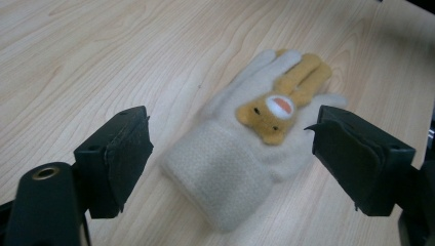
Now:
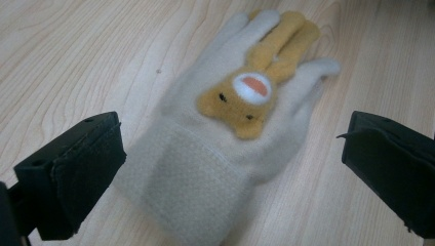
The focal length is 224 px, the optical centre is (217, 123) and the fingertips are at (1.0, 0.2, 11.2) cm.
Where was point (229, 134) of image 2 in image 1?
[258, 139]
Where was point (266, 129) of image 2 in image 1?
[286, 139]
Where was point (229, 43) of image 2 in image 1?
[260, 72]
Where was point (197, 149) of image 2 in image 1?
[234, 146]
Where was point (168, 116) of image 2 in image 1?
[213, 120]
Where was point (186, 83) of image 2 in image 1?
[227, 97]
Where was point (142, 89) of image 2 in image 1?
[185, 99]
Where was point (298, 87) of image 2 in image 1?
[312, 112]
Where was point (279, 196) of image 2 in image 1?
[289, 199]
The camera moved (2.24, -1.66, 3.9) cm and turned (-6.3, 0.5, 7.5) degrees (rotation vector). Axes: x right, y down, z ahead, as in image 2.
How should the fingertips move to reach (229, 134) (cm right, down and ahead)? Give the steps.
Same point in image 1: (258, 139)
Lens distortion: small
Without the rotation = (258, 139) rotated by (6.3, -0.5, -7.5) degrees = (256, 109)
Shift in x = 256 − 229 = 27 px
Pixels from centre = 256 − 217 = 39 px
Depth = (focal length × move right − pixels from centre × move ahead) / shift = (224 × 2.24 − 39 × 3.9) / 27 = (501.76 − 152.1) / 27 = 349.66 / 27 = 13.0 cm
Right of the camera = (x − centre x) × depth / focal length = (229 − 217) × 13.0 / 224 = 0.7 cm
Down from the camera = (y − centre y) × depth / focal length = (134 − 123) × 13.0 / 224 = 0.6 cm
From the fingertips = (right, down, depth) − fingertips = (0.7, 0.6, 13.0) − (1.0, 0.2, 11.2) = (-0.3, 0.4, 1.8) cm
Is that point where the fingertips would close? no
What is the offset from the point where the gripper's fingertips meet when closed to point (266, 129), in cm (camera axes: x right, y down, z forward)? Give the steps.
Same point in image 1: (286, 139)
Lens distortion: small
Without the rotation = (286, 139) rotated by (6.3, -0.5, -7.5) degrees = (284, 105)
Shift in y = 105 − 129 = -24 px
Pixels from centre = 105 − 123 = -18 px
Depth = (focal length × move down − pixels from centre × move ahead) / shift = (224 × (-1.66) − (-18) × 3.9) / (-24) = (-371.84 − (-70.2)) / (-24) = -301.64 / (-24) = 12.6 cm
Right of the camera = (x − centre x) × depth / focal length = (266 − 217) × 12.6 / 224 = 2.8 cm
Down from the camera = (y − centre y) × depth / focal length = (129 − 123) × 12.6 / 224 = 0.3 cm
From the fingertips = (right, down, depth) − fingertips = (2.8, 0.3, 12.6) − (1.0, 0.2, 11.2) = (1.8, 0.1, 1.4) cm
Is that point where the fingertips would close? maybe
